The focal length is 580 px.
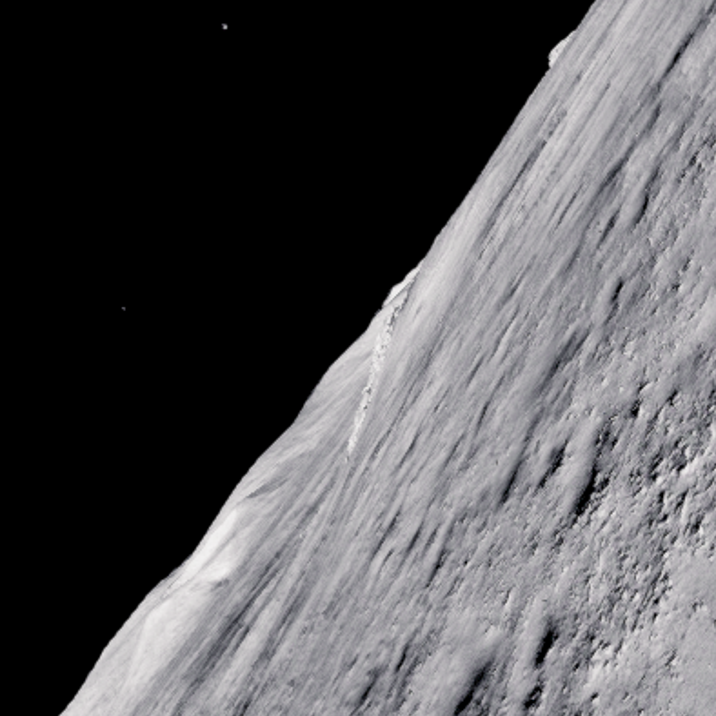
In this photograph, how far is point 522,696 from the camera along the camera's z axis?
15.3 ft

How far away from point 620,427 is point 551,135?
1881 cm

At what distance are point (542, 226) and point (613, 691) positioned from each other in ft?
37.9

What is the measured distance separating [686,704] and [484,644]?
3056 millimetres

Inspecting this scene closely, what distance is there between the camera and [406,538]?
11560 mm

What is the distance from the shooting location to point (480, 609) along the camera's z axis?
20.7 ft

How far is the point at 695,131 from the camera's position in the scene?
673 centimetres

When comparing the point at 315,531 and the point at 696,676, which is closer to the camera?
the point at 696,676

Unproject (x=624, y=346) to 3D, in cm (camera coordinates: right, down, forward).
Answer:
(284, -13, 582)

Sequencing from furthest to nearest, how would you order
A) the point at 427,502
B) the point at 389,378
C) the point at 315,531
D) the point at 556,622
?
the point at 315,531 → the point at 389,378 → the point at 427,502 → the point at 556,622

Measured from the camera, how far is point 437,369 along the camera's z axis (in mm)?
18715

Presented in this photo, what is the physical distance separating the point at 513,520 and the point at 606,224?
4846 millimetres

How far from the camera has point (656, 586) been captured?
3.64 m

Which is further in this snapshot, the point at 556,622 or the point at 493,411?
the point at 493,411

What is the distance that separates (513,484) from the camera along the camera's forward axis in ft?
23.4

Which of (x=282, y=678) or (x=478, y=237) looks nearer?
(x=282, y=678)

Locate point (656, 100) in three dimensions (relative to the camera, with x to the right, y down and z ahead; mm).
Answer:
(5065, -4330, 9148)

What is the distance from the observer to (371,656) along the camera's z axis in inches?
389

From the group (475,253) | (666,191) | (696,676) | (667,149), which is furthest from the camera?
(475,253)

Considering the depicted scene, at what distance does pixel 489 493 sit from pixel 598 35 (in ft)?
76.7

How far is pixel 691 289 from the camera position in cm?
497

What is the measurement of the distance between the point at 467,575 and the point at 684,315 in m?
4.18

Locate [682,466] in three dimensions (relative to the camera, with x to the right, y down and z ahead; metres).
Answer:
(2.37, 0.78, 3.94)
